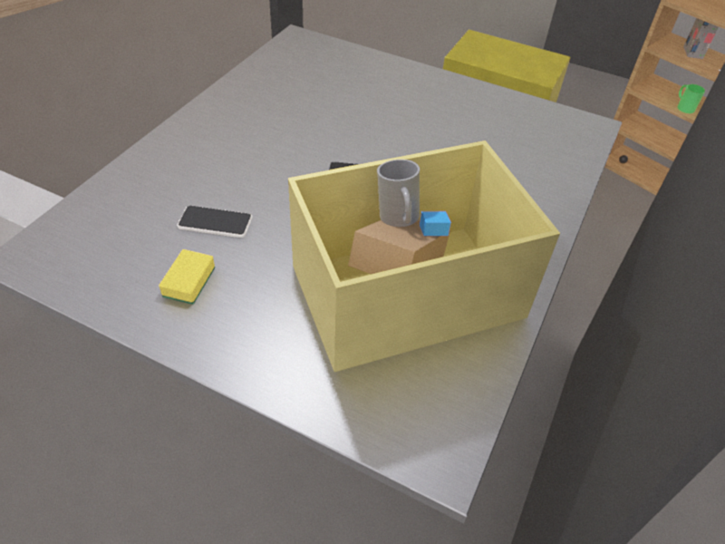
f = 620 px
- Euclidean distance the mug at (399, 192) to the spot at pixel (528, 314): 34.0 centimetres
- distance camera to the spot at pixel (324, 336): 107.3 centimetres
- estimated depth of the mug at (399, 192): 105.6 centimetres
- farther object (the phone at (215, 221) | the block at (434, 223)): The phone
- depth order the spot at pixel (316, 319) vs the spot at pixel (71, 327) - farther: The spot at pixel (71, 327)
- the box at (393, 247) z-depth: 101.5 centimetres
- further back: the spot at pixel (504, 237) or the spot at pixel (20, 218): The spot at pixel (20, 218)
